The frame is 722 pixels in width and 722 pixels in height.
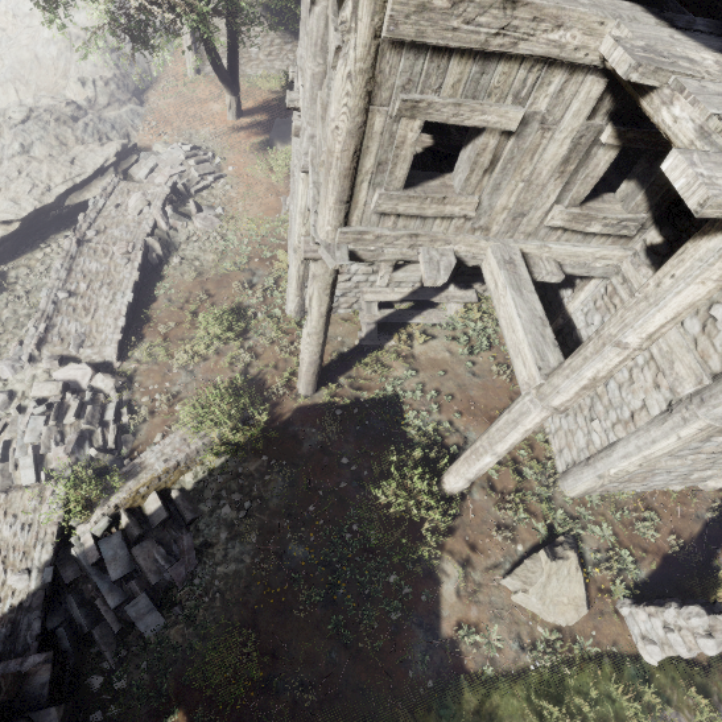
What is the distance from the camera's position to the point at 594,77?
13.8ft

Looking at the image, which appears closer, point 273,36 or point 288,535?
point 288,535

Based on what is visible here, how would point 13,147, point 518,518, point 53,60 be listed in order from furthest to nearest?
point 53,60, point 13,147, point 518,518

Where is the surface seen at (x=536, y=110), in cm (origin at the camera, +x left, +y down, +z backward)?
(-188, -269, -449)

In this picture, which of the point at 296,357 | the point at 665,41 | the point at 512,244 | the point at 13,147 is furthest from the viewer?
the point at 13,147

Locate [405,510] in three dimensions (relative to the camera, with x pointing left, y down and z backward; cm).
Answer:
(-80, 267, -763)

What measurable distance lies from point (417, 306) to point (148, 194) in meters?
9.32

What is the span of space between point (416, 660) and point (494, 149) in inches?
285

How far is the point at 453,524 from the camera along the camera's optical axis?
24.7 feet

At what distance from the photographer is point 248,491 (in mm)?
8052

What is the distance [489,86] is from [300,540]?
721cm

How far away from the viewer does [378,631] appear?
676cm

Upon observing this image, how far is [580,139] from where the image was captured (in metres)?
4.77

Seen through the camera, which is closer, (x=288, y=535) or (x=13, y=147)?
(x=288, y=535)

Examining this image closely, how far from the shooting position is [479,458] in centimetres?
637

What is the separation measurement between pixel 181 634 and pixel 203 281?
8.13 meters

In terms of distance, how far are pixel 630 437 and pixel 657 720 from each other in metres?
3.90

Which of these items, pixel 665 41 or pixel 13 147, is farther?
pixel 13 147

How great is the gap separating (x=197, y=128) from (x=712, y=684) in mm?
21052

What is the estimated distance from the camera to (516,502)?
7.73 meters

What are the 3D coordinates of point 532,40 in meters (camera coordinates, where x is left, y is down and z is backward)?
(-1.58, -2.97, -3.86)

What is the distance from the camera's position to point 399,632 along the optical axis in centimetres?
673

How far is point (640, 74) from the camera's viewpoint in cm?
321
